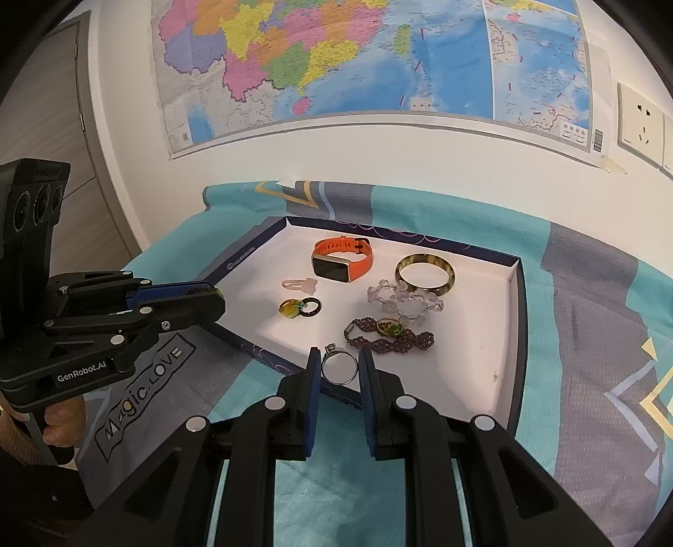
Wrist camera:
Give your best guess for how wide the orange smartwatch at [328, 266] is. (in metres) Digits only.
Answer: 0.062
